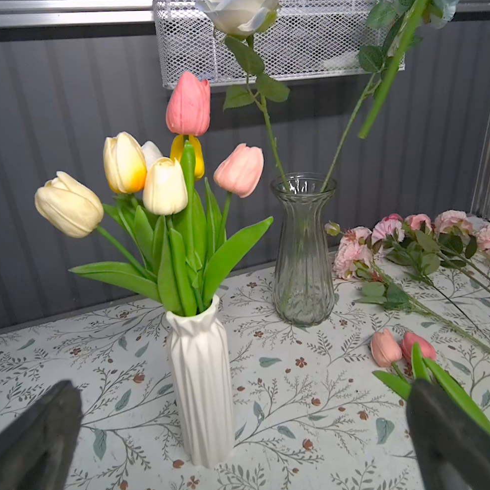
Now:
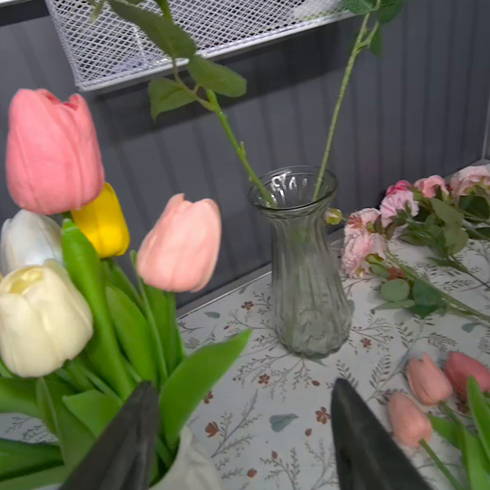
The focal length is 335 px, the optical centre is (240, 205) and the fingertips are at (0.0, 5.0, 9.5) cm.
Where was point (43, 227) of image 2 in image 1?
[163, 150]
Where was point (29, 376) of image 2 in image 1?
[157, 213]
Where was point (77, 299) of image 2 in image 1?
[184, 184]
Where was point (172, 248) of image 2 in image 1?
[237, 166]
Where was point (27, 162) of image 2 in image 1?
[182, 103]
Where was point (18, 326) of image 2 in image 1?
[160, 183]
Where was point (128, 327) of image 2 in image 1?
[197, 220]
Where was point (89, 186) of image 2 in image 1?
[204, 125]
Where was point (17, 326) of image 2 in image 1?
[160, 183]
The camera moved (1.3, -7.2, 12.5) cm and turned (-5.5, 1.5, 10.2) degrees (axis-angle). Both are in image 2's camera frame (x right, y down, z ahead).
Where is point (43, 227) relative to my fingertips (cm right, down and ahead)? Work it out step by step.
Same point in image 1: (163, 150)
Lens distortion: small
Corrected for the turn = (163, 150) rotated by (5.5, -1.5, -10.2) degrees = (141, 132)
Disparity in x = 141 - 43 = 98 px
Pixels from centre = 141 - 240 = -99 px
Depth = (focal length * move right - pixels from centre * move ahead) / disparity = (335 * 1.3 - (-99) * 12.5) / 98 = (435.5 - (-1237.5)) / 98 = 1673 / 98 = 17.1 cm
Right of the camera = (x - centre x) * depth / focal length = (43 - 240) * 17.1 / 335 = -10.1 cm
Down from the camera = (y - centre y) * depth / focal length = (227 - 205) * 17.1 / 335 = 1.1 cm
From the fingertips = (right, down, depth) - fingertips = (-10.1, 1.1, 17.1) - (0.0, 5.0, 9.5) = (-10.1, -3.9, 7.6) cm
Would closing now pinch that exact spot? no
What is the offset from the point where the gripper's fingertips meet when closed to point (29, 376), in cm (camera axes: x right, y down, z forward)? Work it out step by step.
Same point in image 1: (157, 213)
Lens distortion: small
Corrected for the turn = (157, 213) rotated by (5.5, -1.5, -10.2) degrees = (148, 196)
Disparity in y = 196 - 376 = -180 px
Pixels from centre = 196 - 205 = -9 px
Depth = (focal length * move down - pixels from centre * move ahead) / disparity = (335 * (-7.2) - (-9) * 12.5) / (-180) = (-2412 - (-112.5)) / (-180) = -2299.5 / (-180) = 12.8 cm
Right of the camera ≈ -8.1 cm
Down from the camera ≈ 6.1 cm
From the fingertips = (right, down, depth) - fingertips = (-8.1, 6.1, 12.8) - (0.0, 5.0, 9.5) = (-8.1, 1.1, 3.3) cm
Would closing now pinch that exact spot? no
